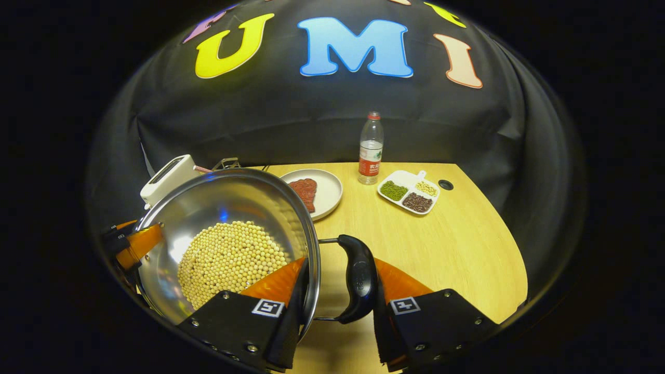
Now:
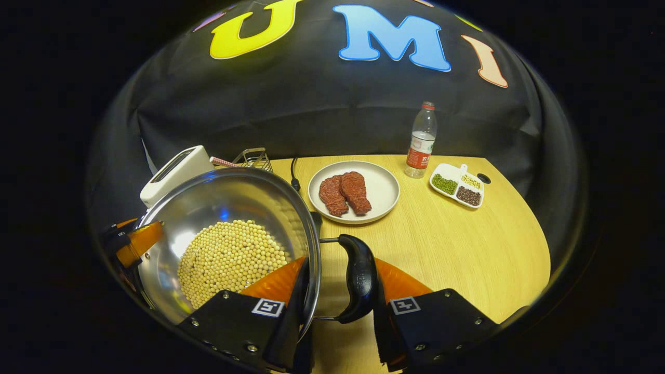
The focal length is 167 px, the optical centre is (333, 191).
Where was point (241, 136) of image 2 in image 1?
[222, 147]
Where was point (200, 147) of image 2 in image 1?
[188, 156]
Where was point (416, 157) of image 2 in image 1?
[364, 165]
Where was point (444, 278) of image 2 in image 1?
hidden
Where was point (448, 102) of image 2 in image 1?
[410, 109]
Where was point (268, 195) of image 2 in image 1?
moved
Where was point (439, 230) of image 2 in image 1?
[375, 234]
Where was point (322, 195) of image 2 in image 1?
hidden
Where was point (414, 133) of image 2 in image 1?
[362, 142]
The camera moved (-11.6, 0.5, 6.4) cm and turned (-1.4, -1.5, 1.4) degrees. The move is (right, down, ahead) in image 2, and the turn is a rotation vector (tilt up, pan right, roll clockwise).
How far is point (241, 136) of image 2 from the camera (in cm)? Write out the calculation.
In image 1: (222, 147)
Lens distortion: too large to triangulate
Estimated depth ≈ 46.1 cm
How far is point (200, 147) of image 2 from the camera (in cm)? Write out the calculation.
In image 1: (188, 156)
Lens distortion: too large to triangulate
Estimated depth ≈ 29.5 cm
